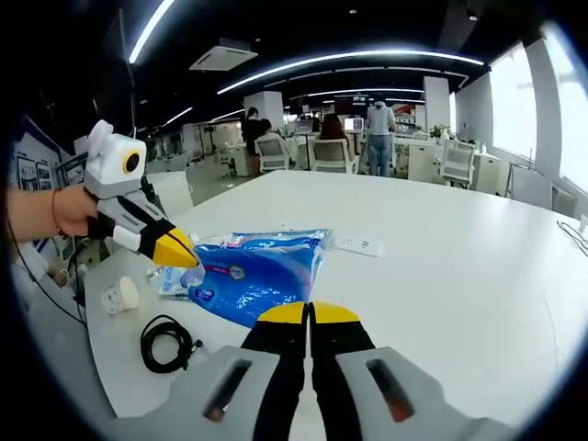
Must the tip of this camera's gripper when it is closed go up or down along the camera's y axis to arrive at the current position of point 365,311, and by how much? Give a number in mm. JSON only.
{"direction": "down", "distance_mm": 94}

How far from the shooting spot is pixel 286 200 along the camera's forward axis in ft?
2.294

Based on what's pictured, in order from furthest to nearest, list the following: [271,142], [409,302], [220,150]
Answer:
[220,150] → [271,142] → [409,302]

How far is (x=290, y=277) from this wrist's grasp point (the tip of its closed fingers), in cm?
2.8

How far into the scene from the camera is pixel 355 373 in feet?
0.142

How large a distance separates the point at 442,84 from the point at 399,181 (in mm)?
5574

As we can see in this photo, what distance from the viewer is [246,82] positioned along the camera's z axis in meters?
4.254

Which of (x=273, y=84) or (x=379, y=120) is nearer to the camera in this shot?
(x=379, y=120)

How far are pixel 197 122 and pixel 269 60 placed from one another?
9.395 ft

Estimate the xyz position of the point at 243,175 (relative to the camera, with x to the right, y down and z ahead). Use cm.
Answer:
(-139.8, -92.3, 429.4)

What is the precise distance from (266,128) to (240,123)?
3161mm

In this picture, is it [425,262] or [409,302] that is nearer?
[409,302]

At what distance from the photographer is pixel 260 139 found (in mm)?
2628

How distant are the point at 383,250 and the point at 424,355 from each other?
0.249 m

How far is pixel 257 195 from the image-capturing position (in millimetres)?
797

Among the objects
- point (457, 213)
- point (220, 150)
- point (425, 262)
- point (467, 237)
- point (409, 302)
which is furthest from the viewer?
point (220, 150)

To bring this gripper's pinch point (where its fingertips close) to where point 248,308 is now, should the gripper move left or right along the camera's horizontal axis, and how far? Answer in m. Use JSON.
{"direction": "left", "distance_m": 0.056}

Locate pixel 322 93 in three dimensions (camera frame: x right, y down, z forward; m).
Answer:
(0.568, -3.679, 5.031)

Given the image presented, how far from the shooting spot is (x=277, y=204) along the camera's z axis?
2.225ft

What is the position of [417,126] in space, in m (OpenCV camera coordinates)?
(3.301, -2.555, 4.472)

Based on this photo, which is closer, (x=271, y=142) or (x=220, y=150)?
(x=271, y=142)

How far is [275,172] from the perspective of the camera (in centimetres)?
115.3

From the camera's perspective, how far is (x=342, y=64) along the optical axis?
3849 millimetres

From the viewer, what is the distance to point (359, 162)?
283.9cm

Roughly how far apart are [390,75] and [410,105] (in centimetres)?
108.3

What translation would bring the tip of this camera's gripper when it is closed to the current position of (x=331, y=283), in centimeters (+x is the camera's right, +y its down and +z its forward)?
(3.8, 6.6, 19.8)

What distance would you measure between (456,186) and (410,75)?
4.222 meters
